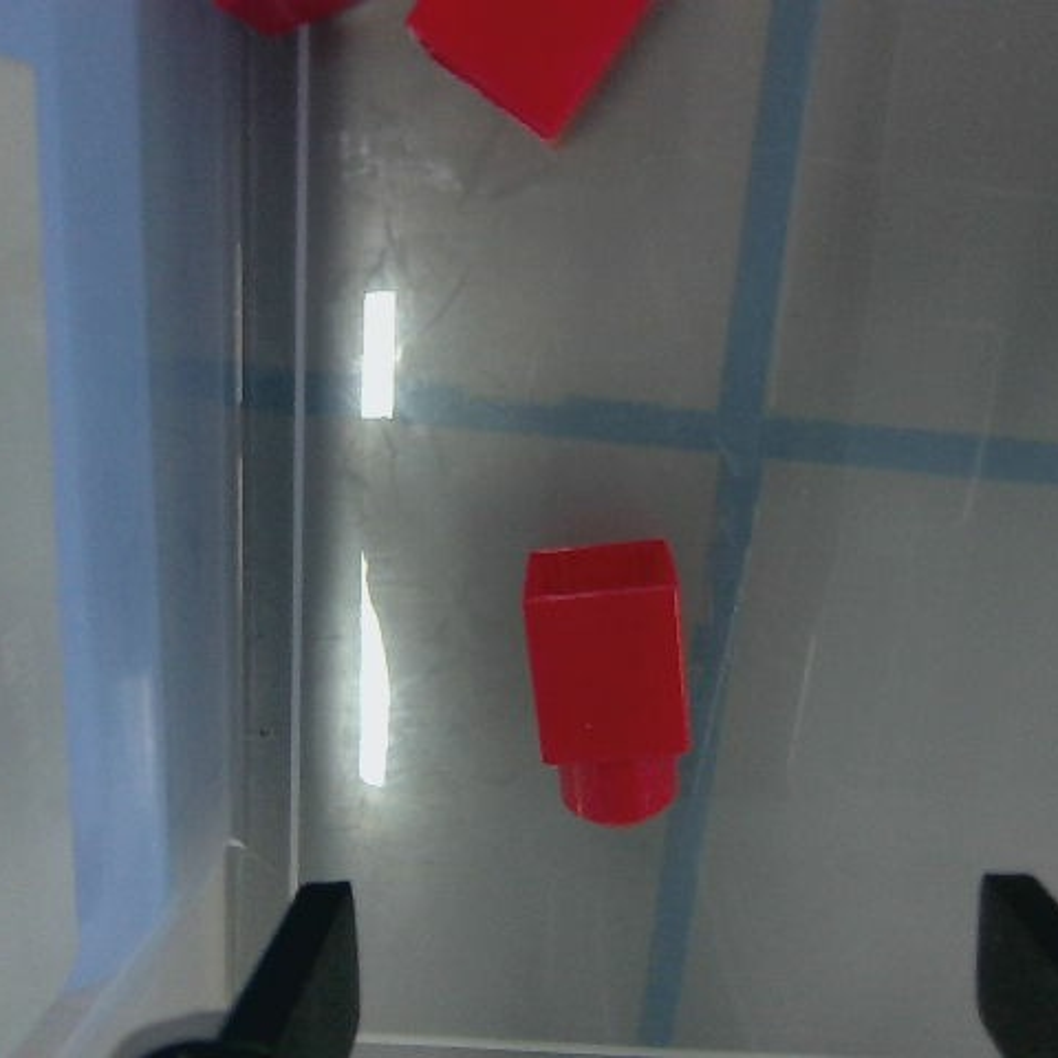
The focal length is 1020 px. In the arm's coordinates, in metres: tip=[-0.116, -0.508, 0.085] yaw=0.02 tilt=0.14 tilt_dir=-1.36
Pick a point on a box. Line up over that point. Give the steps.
Box: at (611, 668)
Going straight down, the gripper lands at: (638, 762)
Gap right in the picture ≈ -0.005 m
Gap up in the picture ≈ 0.021 m
Picture right, in the arm's axes = (cos(yaw), sin(yaw)) = (cos(0.02), sin(0.02)) = (1.000, 0.020)
Picture up, in the arm's axes = (-sin(yaw), cos(yaw)) = (-0.020, 1.000)
Move = gap right · picture right + gap up · picture up = -0.005 · (1.000, 0.020) + 0.021 · (-0.020, 1.000) = (-0.005, 0.021) m
Goal = tip + move = (-0.116, -0.508) + (-0.005, 0.021) = (-0.121, -0.487) m
Length of the move = √((-0.005)² + 0.021²) = 0.022 m
Lined up already (within 0.02 m)? 0.022 ≥ 0.02, so no
